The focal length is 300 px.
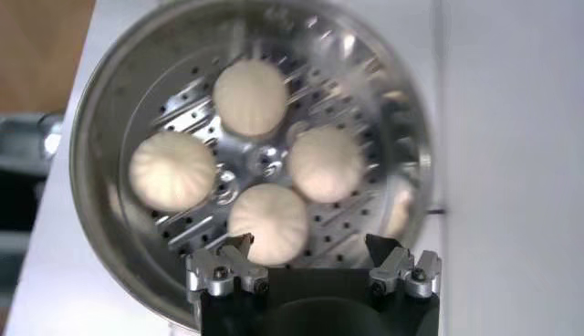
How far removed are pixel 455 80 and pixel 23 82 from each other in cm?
139.2

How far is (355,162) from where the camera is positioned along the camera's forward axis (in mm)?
291

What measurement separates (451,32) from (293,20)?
392 millimetres

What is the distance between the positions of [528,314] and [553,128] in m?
0.331

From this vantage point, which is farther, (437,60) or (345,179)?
(437,60)

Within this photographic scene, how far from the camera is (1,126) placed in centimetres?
92.0

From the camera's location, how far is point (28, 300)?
38.7cm

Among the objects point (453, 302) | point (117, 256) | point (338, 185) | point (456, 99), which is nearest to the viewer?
point (117, 256)

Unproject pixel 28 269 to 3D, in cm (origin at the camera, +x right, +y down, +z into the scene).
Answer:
(-35.5, 13.4, 39.5)

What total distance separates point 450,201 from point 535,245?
163 mm

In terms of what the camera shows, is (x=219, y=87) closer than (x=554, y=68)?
Yes

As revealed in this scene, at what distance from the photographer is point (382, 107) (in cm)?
30.2

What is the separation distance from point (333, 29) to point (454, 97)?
0.339 meters

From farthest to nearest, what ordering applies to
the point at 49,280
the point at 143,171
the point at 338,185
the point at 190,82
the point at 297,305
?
the point at 49,280, the point at 190,82, the point at 338,185, the point at 143,171, the point at 297,305

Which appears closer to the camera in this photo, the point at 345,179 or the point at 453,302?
the point at 345,179

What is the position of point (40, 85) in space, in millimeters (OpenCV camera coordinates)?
(-929, -306, 1080)

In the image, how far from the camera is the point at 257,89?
29.2cm

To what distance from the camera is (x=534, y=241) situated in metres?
0.492

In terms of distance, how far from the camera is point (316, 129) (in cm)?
29.9

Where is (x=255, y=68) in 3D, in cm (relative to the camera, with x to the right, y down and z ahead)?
(-4.0, -10.0, 29.6)

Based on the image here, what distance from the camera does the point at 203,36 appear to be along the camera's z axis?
1.006ft

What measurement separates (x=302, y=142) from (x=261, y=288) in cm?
17.2

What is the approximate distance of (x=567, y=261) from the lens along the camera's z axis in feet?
1.611
